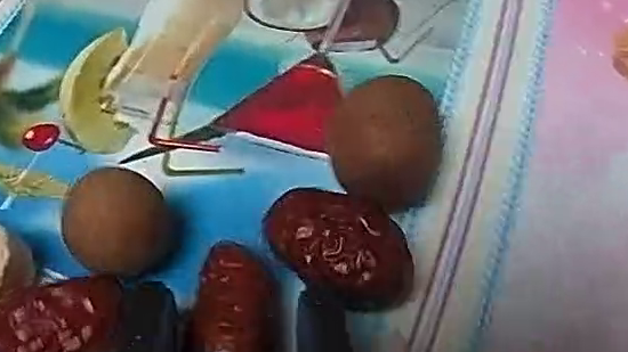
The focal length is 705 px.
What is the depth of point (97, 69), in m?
0.178
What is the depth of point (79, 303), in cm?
12.2
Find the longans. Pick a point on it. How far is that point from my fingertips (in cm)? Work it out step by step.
Where the fingertips would meet: at (241, 314), depth ≈ 12.9 cm
Longans: at (121, 223), depth ≈ 12.7 cm
Ahead = object depth - fingertip depth = 12.7 - 12.9 = -0.2 cm
Right of the fingertips ≈ -2.2 cm
Down from the fingertips ≈ -1.8 cm
Straight-line distance = √(ahead² + right² + down²) = √((-0.2)² + (-2.2)² + (-1.8)²) = 2.8 cm
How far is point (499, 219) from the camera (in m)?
0.136
